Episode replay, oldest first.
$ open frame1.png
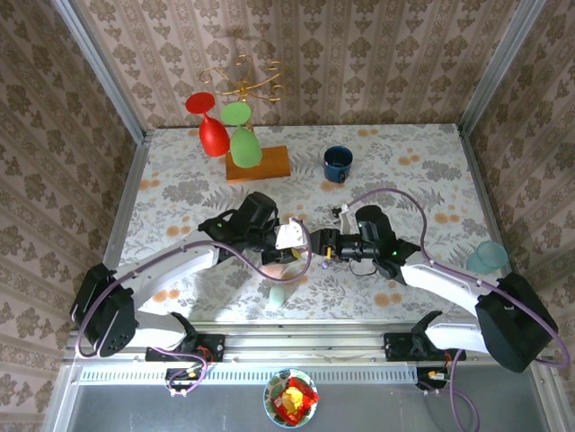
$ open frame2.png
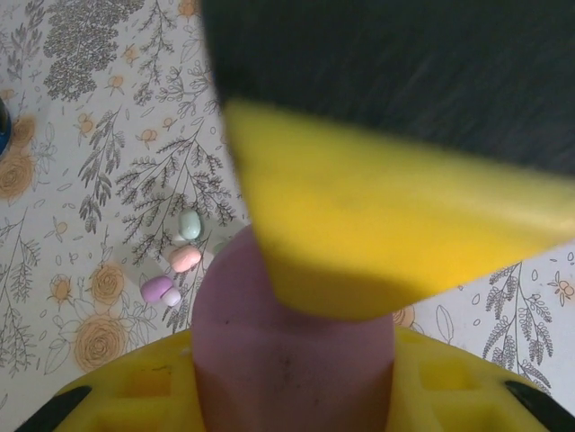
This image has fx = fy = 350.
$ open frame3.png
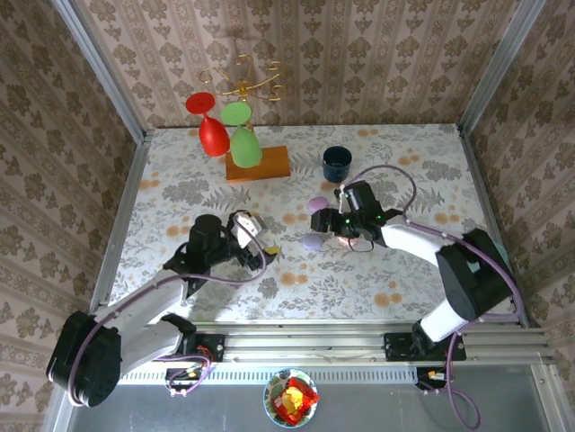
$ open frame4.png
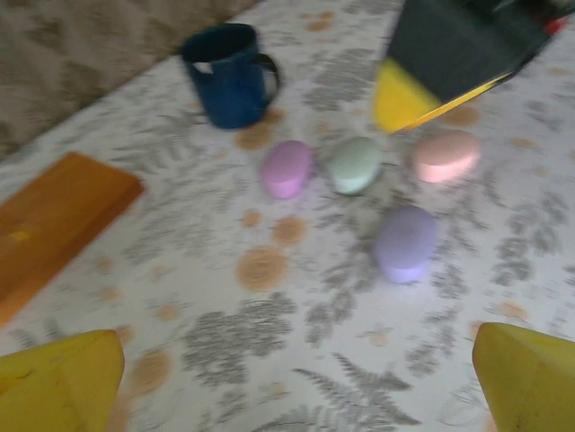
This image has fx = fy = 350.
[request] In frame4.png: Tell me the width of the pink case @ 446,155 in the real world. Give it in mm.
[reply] 57 millimetres.
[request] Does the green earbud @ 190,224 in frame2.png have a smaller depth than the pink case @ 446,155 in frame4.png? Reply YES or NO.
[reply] YES.
